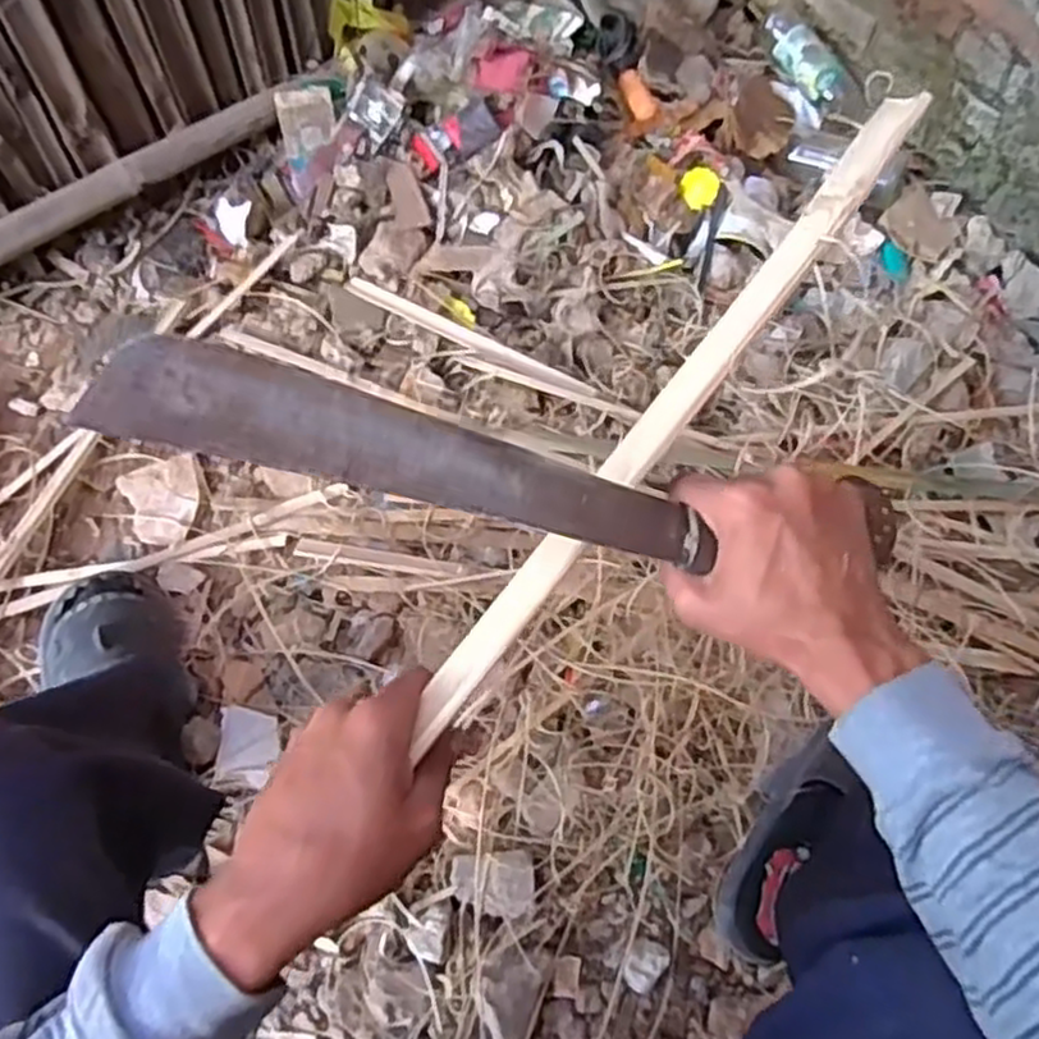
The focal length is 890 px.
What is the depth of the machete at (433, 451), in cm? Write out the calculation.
Edges: (88, 382), (711, 529)
Actual size ≈ 29.5 cm
Apparent size = √((711 - 88)² + (529 - 382)²) = 640 px
Distance = focal length × actual size / apparent size = 890 × 29.5 / 640 = 41.0 cm
